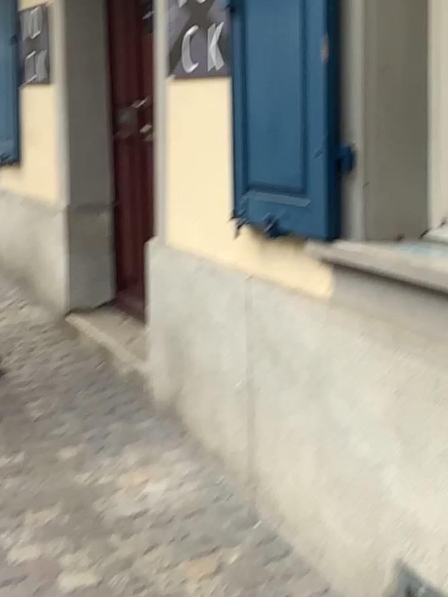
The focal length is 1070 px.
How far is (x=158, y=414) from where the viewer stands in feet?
12.9

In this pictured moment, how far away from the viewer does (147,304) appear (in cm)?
391

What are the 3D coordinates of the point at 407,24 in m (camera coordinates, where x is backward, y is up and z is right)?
(-2.50, 0.66, 0.44)

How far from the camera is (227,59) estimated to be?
124 inches

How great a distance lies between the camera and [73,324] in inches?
198

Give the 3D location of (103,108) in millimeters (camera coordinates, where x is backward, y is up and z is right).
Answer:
(-4736, 844, -539)

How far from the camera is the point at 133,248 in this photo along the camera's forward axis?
4.66m

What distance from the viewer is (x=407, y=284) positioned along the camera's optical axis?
7.56ft

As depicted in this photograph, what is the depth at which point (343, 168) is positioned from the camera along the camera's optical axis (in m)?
2.52

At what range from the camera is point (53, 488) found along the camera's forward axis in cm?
340

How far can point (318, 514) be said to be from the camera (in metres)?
2.78
